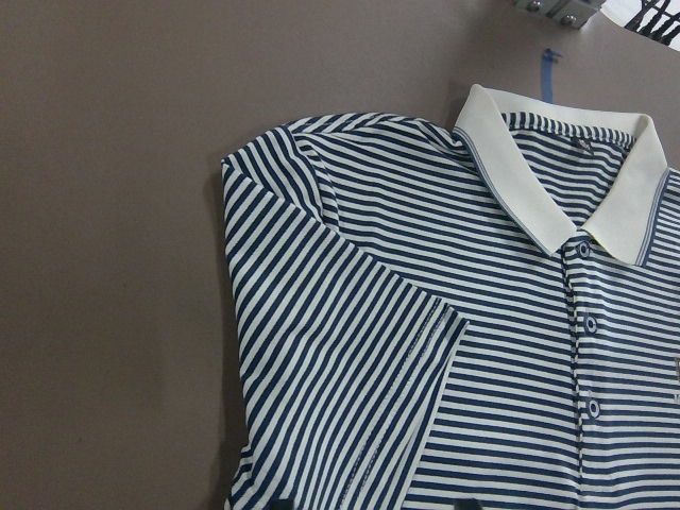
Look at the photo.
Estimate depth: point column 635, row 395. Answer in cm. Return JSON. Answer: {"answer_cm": 31.4}
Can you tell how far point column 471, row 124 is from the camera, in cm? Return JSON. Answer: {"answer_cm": 30.9}
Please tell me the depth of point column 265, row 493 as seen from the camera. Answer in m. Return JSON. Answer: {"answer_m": 0.216}
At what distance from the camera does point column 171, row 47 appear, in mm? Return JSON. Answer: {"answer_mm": 262}
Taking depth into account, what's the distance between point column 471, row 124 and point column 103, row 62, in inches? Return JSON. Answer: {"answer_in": 8.3}
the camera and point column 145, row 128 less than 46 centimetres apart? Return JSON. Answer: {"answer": true}
